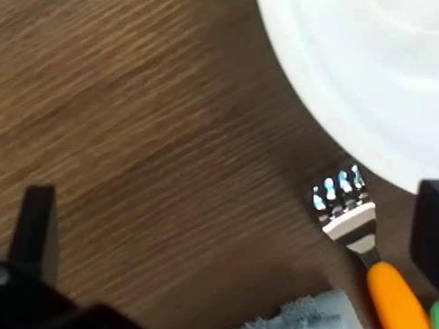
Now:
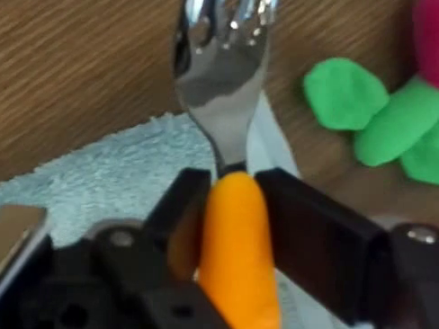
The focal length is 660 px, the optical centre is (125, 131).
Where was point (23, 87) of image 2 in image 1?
[170, 290]
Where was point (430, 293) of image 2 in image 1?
on the gripper
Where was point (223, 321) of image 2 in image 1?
on the gripper
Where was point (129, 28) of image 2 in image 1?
[271, 245]
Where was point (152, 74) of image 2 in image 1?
[286, 286]
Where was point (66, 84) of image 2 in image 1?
[208, 290]
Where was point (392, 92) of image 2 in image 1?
out of view
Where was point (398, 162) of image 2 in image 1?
out of view
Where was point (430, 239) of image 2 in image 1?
on the gripper
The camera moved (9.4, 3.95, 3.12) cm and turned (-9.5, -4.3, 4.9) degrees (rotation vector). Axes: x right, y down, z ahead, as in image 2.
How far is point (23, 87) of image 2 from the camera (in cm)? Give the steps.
In image 1: (170, 290)
Lens distortion: small
With the camera's turn undone = (170, 290) rotated by (9.5, 4.3, -4.9) degrees = (227, 172)
Disparity in x = 227 - 23 = 204 px
Pixels from centre = 227 - 125 = 102 px
Depth = (focal length * move right - pixels from centre * move ahead) / disparity = (660 * 9.4 - 102 * 3.12) / 204 = (6204 - 318.24) / 204 = 5885.76 / 204 = 28.9 cm
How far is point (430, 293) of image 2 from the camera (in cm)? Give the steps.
In image 1: it moves with the camera, so can't triangulate
Depth by eye ~ 10.0 cm
